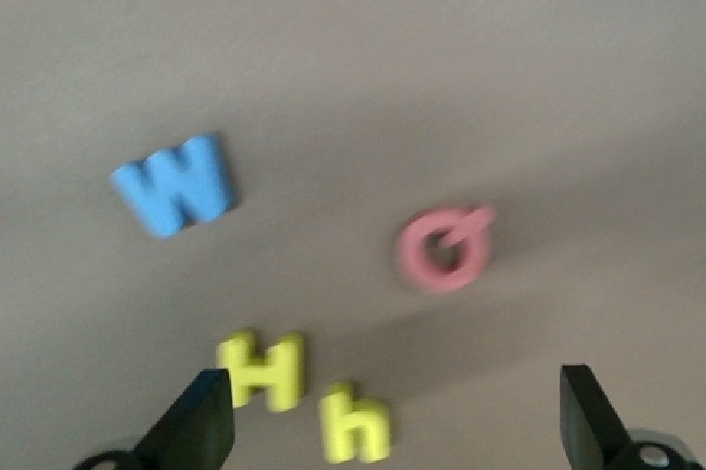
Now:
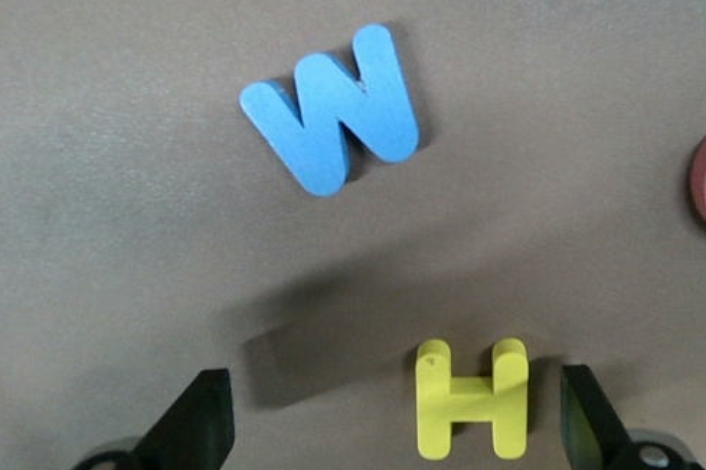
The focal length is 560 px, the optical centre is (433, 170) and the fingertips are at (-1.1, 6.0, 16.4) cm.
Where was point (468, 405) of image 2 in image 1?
[256, 374]
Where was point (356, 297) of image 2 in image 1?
[182, 301]
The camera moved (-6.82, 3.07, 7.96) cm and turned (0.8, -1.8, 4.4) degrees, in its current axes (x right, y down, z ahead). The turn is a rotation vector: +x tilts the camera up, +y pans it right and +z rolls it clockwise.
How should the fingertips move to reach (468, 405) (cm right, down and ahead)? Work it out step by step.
In image 1: (256, 374)
Lens distortion: small
With the camera's turn undone = (256, 374) rotated by (-0.8, 1.8, -4.4) degrees = (291, 393)
Shift in x = 291 - 468 = -177 px
Pixels from centre = 291 - 433 = -142 px
Depth = (focal length * move right - pixels from centre * move ahead) / shift = (560 * (-6.82) - (-142) * 7.96) / (-177) = (-3819.2 - (-1130.32)) / (-177) = -2688.88 / (-177) = 15.2 cm
Right of the camera = (x - centre x) * depth / focal length = (468 - 433) * 15.2 / 560 = 0.9 cm
Down from the camera = (y - centre y) * depth / focal length = (405 - 170) * 15.2 / 560 = 6.4 cm
From the fingertips = (right, down, depth) - fingertips = (0.9, 6.4, 15.2) - (-1.1, 6.0, 16.4) = (2.0, 0.4, -1.2) cm
Between the fingers? maybe
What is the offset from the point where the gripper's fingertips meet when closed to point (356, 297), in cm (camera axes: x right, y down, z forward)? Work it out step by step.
In image 1: (182, 301)
Lens distortion: small
With the camera's turn undone = (182, 301) rotated by (-0.8, 1.8, -4.4) degrees = (213, 326)
Shift in x = 213 - 356 = -143 px
Pixels from centre = 213 - 433 = -220 px
Depth = (focal length * move right - pixels from centre * move ahead) / shift = (560 * (-6.82) - (-220) * 7.96) / (-143) = (-3819.2 - (-1751.2)) / (-143) = -2068 / (-143) = 14.5 cm
Right of the camera = (x - centre x) * depth / focal length = (356 - 433) * 14.5 / 560 = -2.0 cm
Down from the camera = (y - centre y) * depth / focal length = (297 - 170) * 14.5 / 560 = 3.3 cm
From the fingertips = (right, down, depth) - fingertips = (-2.0, 3.3, 14.5) - (-1.1, 6.0, 16.4) = (-0.9, -2.7, -1.9) cm
Between the fingers? no
